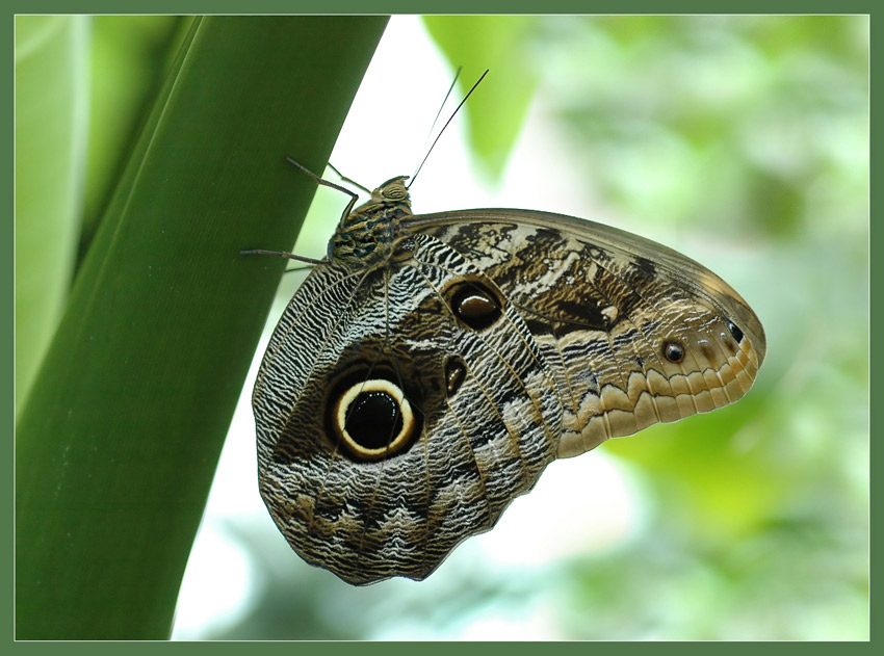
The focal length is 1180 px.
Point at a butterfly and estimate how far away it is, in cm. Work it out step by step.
Position in the image: (473, 372)
Endpoints: (261, 451), (723, 281)
Apparent size = √((723 − 261)² + (451 − 281)²) = 492 px
True size ≈ 7.8 cm
Distance = focal length × true size / apparent size = 1180 × 7.8 / 492 = 18.7 cm
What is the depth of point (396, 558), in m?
0.185
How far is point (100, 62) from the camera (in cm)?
18.3
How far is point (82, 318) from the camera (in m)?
0.139
